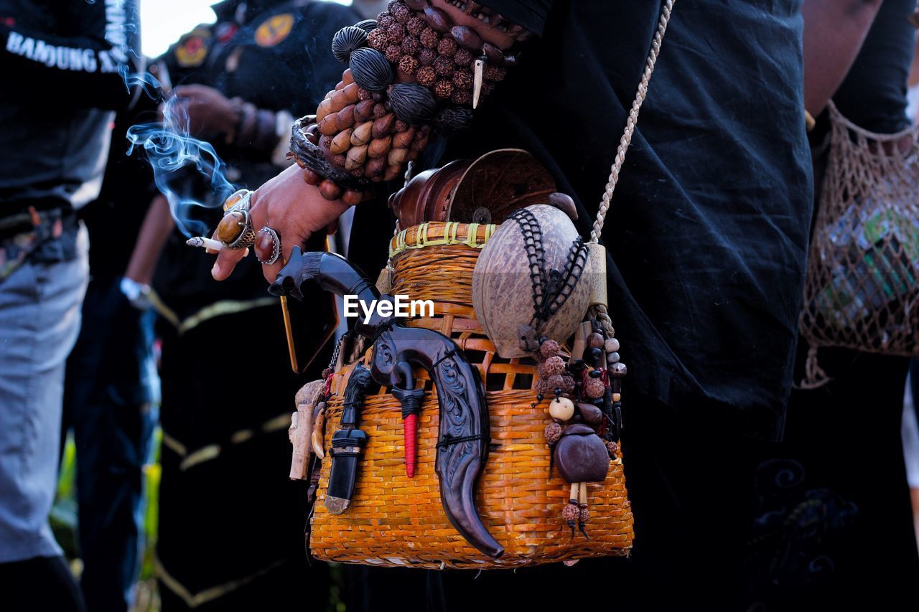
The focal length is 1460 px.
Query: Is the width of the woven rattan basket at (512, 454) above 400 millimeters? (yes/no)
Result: No
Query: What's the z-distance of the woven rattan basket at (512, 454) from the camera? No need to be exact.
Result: 1047 millimeters
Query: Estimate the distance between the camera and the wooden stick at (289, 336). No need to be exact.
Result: 1257 millimeters
